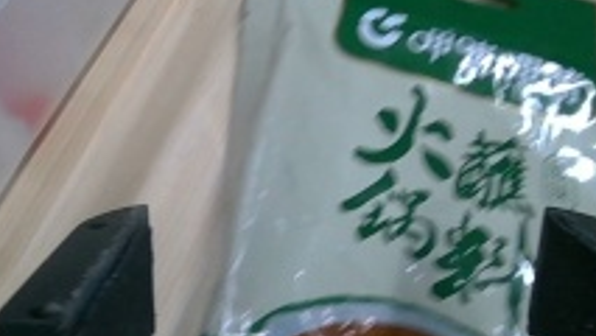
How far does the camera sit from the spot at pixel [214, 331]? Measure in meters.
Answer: Looks like 0.117 meters.
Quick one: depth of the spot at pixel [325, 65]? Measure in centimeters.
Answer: I'd estimate 16.2 centimeters.
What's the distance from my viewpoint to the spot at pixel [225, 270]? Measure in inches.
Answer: The depth is 4.8 inches.
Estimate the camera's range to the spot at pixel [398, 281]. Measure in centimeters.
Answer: The camera is 12.8 centimeters from the spot at pixel [398, 281].
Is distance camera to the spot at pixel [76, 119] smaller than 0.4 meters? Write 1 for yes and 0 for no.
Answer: 1
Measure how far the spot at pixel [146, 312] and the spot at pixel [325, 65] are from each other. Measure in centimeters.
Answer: Roughly 9.0 centimeters.
